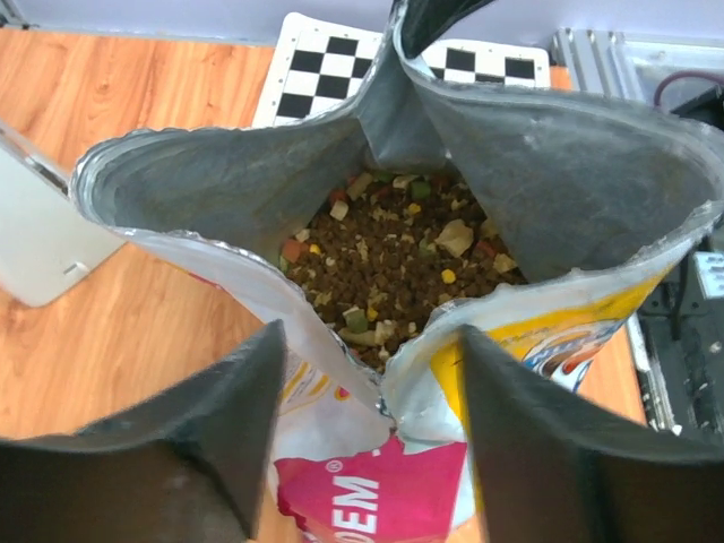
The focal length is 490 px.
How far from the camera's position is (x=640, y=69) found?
62.9 centimetres

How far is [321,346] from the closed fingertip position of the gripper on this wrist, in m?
0.016

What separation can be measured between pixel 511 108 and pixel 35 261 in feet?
1.307

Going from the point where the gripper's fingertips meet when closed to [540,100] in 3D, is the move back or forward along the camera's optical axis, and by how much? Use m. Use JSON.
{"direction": "forward", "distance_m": 0.022}

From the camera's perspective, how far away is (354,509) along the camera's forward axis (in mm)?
248

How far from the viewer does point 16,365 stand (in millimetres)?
413

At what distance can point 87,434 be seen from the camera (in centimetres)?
7.1

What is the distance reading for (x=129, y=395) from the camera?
40.6 cm

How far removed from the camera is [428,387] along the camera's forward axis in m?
0.152

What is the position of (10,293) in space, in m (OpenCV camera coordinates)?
(-0.294, 0.019, 0.415)

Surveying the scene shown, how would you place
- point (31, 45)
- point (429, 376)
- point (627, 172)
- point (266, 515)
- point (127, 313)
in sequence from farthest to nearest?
point (31, 45) > point (127, 313) > point (266, 515) > point (627, 172) > point (429, 376)

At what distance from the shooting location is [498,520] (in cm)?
10.0

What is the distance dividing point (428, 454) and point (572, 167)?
138 mm

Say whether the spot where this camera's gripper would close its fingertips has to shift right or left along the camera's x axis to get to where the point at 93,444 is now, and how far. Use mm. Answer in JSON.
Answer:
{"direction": "left", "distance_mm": 37}

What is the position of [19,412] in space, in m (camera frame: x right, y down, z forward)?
(-0.275, 0.113, 0.397)

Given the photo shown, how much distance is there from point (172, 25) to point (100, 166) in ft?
1.928

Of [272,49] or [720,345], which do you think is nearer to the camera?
[720,345]

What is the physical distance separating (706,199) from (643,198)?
2.7 cm

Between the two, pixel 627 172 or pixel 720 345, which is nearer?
pixel 627 172

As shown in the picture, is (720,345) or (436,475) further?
(720,345)

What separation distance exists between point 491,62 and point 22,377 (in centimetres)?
59.9

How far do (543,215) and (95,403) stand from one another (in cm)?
37.7

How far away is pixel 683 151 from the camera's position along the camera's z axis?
0.504 ft

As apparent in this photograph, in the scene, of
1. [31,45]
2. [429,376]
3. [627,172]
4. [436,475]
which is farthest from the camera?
[31,45]

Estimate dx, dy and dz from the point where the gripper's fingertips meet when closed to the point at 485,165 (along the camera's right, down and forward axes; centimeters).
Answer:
(4.9, -6.4, 5.7)

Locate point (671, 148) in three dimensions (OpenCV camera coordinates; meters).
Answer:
(0.102, -0.040, 0.156)

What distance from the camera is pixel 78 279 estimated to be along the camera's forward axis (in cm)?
44.6
